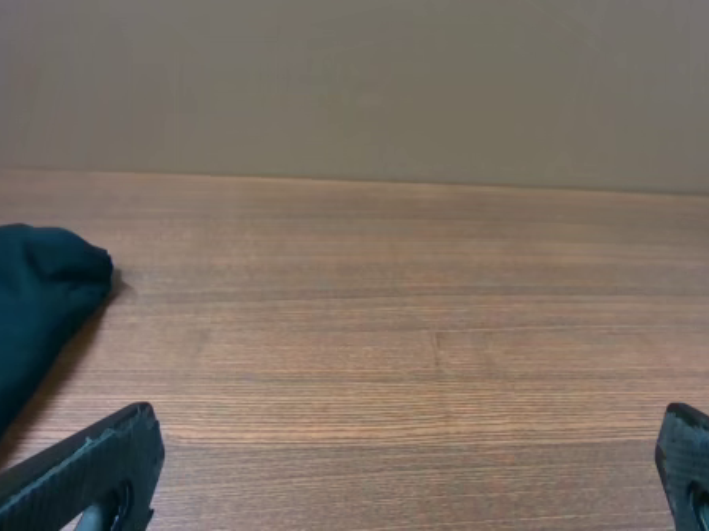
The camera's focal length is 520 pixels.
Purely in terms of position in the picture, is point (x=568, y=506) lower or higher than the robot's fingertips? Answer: Lower
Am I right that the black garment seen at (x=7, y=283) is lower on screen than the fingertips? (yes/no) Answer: No
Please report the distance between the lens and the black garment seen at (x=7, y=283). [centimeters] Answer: ~32.9 centimeters
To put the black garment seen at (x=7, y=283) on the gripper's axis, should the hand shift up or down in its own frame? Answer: Down
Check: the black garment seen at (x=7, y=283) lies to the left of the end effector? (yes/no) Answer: Yes
